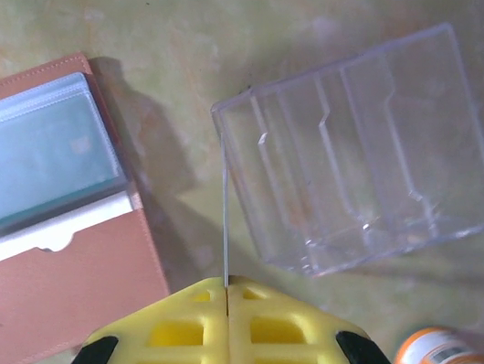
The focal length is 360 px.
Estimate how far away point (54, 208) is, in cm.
20.4
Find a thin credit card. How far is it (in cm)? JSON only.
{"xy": [224, 210], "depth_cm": 22.7}
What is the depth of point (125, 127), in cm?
22.0
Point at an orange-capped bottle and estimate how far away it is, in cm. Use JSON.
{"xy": [441, 351], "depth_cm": 21.3}
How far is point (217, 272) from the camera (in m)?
0.23
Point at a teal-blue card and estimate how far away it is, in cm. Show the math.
Location: (26, 159)
Opposite edges: (1, 100), (46, 220)
Apparent size = √((46 - 1)² + (220 - 100)²) = 128 px
Actual size ≈ 7.4 cm
Distance from the camera = focal length · actual size / apparent size = 360 · 7.4 / 128 = 20.8 cm
